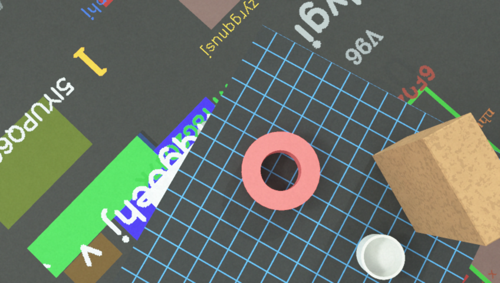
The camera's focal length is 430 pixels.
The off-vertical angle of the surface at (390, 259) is 90 degrees.
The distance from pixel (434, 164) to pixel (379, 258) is 0.117 m.
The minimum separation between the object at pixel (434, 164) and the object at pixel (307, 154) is 0.048 m.
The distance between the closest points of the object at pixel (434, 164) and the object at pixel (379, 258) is 0.020 m.
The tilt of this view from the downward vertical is 7 degrees.
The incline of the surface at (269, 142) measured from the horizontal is 0 degrees.
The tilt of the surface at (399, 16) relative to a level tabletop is 0 degrees.
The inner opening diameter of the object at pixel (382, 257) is 0.030 m.
